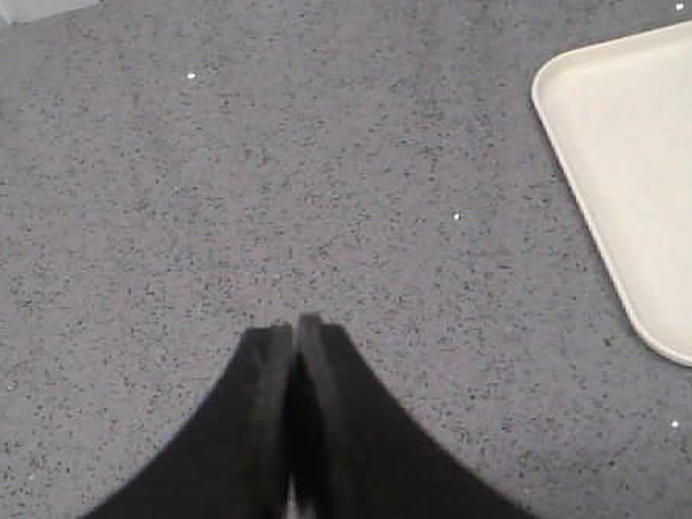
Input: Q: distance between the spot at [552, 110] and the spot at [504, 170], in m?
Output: I get 0.052m.
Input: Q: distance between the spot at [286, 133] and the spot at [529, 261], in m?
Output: I get 0.186m.
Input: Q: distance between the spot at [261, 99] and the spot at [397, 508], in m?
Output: I get 0.490m.
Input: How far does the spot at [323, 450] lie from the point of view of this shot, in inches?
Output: Estimated at 3.4in.
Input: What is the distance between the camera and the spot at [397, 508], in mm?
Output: Roughly 70mm.
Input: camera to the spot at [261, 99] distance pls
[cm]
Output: About 53.5cm.
